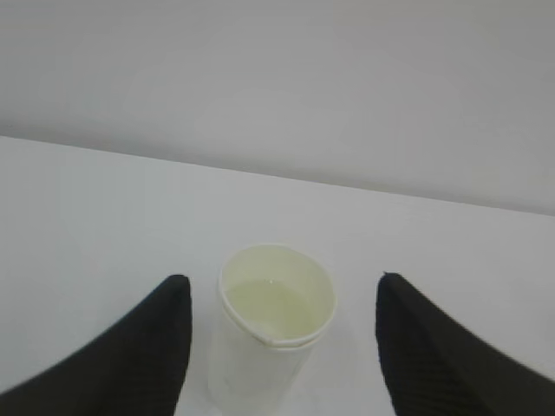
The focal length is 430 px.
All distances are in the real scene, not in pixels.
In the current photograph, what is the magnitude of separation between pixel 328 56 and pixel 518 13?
0.20 m

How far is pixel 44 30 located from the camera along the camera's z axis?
40.6cm

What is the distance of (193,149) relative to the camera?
0.50 metres

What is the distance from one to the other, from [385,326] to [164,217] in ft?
1.04

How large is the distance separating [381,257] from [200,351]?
21.5cm

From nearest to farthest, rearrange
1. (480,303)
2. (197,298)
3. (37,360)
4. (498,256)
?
(37,360) → (197,298) → (480,303) → (498,256)

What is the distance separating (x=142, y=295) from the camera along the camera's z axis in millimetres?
316

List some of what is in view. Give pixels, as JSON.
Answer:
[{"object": "paper cup", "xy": [275, 325]}]

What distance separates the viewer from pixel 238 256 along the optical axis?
254 millimetres

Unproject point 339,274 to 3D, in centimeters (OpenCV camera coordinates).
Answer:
(5.7, 7.4, 39.3)

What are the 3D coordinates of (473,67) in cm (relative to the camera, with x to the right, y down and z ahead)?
(21.6, -14.0, 47.5)

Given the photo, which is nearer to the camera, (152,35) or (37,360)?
(37,360)

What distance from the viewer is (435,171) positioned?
1.831 ft

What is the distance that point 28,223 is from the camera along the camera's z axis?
349 millimetres

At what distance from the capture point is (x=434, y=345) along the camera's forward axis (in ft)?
0.27

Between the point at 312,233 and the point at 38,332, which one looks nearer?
the point at 38,332

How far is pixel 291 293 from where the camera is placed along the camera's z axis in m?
0.26

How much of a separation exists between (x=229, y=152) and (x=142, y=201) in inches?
5.30
